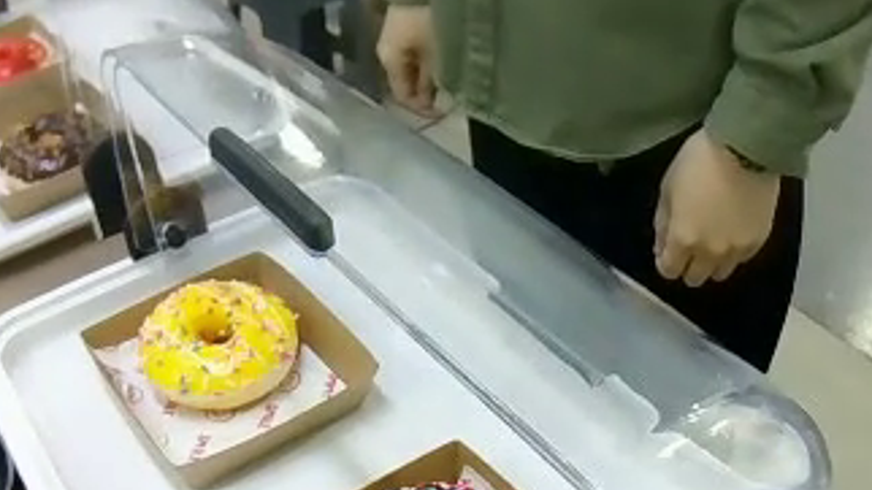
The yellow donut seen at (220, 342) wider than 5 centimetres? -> yes
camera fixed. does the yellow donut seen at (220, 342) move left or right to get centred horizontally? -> right
